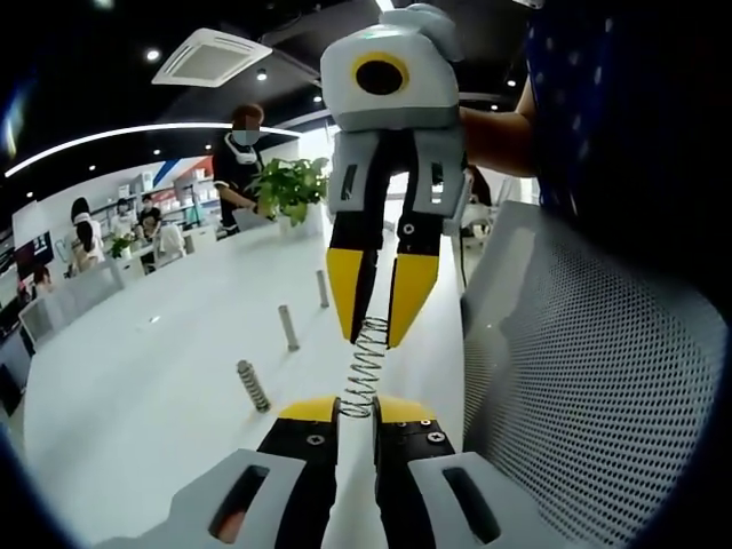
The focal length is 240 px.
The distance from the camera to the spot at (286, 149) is 494 centimetres.
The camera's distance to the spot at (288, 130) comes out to 465 centimetres.
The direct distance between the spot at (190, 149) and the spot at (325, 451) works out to 559 centimetres.
